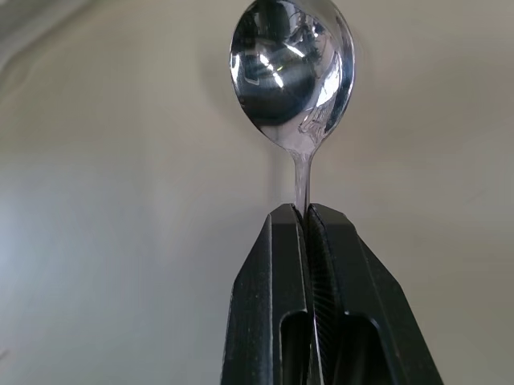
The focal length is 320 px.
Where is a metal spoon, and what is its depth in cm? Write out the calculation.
Position in the image: (291, 48)
Edge pixels: (242, 107), (345, 107)
Span in the image = 345 - 242 = 103 px
True span ≈ 3.3 cm
Distance = focal length · true span / span in the image = 320 · 3.3 / 103 = 10.3 cm
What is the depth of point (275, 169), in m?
0.118
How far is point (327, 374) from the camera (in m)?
0.065
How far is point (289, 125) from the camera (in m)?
0.104
